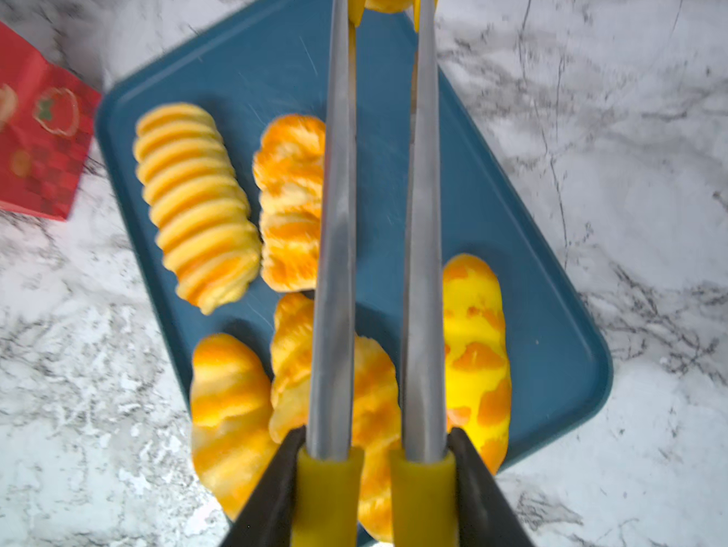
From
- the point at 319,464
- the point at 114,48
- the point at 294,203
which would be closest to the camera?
the point at 319,464

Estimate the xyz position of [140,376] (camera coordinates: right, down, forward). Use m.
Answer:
(-0.171, 0.072, 0.294)

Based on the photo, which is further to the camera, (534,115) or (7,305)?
(7,305)

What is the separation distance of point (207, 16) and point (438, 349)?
0.373 meters

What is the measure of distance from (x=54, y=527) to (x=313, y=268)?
0.266 m

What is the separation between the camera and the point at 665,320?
0.787 feet

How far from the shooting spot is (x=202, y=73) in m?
0.309

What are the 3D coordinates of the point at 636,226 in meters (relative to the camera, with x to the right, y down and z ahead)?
(0.191, -0.031, 0.248)

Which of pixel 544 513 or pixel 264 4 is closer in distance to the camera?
pixel 544 513

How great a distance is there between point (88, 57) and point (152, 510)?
36.3cm

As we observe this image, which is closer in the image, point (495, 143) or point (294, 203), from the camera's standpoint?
point (294, 203)

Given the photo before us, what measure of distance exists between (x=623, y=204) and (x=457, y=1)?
0.651 ft

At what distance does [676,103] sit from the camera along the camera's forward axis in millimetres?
251

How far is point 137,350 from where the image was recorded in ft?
0.974

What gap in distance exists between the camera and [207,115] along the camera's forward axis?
0.280 meters

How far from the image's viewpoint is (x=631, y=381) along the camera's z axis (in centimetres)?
24.1

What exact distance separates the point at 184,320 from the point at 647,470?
33.2 centimetres

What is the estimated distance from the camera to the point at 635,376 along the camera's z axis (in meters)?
0.240

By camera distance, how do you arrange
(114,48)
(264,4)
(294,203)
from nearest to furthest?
(294,203)
(264,4)
(114,48)

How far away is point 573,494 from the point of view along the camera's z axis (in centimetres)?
24.0

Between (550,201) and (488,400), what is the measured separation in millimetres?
140

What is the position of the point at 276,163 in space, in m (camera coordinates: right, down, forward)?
(-0.058, -0.069, 0.243)

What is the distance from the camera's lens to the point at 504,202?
0.262 metres
